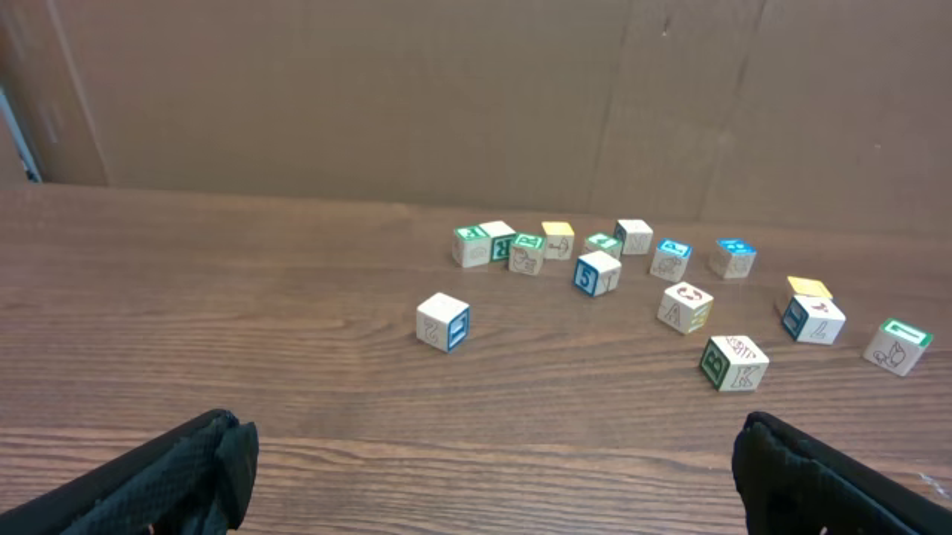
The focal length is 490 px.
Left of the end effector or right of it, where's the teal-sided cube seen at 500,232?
Right.

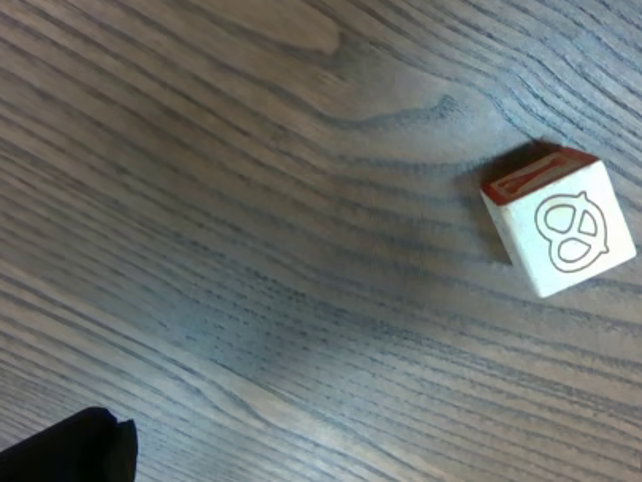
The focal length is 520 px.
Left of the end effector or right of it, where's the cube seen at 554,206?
Right.

